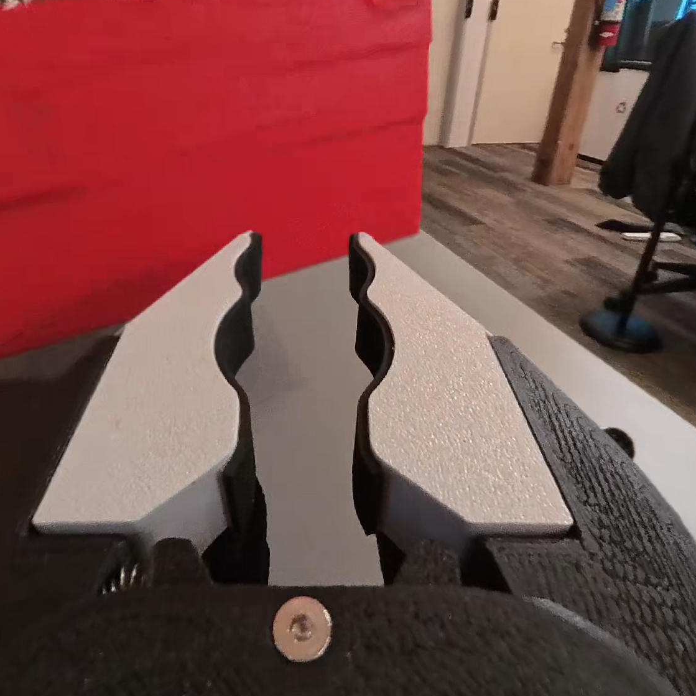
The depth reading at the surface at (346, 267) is 39.8 cm.
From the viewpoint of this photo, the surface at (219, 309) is 10.0 cm away.
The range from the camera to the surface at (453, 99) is 420.1 cm.
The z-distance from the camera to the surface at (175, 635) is 5.3 cm.
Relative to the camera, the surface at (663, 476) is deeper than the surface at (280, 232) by 5.5 cm.
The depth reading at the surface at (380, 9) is 16.1 cm.
